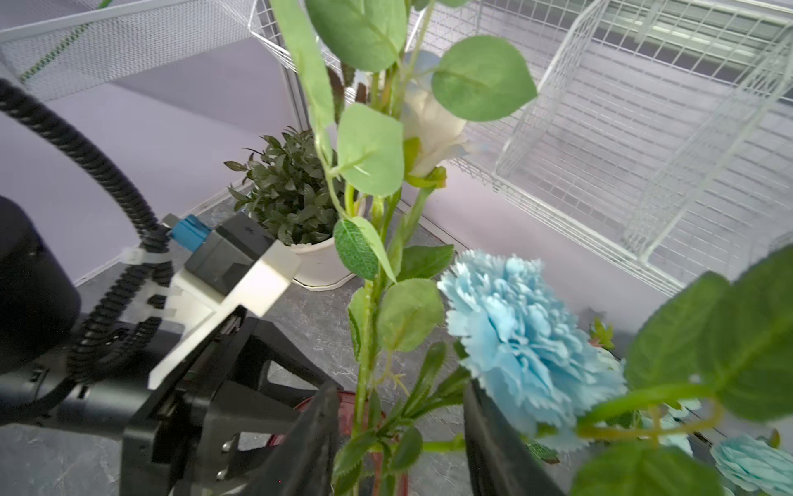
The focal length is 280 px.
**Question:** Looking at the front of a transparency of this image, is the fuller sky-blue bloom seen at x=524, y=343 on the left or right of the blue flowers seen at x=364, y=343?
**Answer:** right

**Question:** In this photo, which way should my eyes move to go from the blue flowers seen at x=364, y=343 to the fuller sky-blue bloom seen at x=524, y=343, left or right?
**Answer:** right

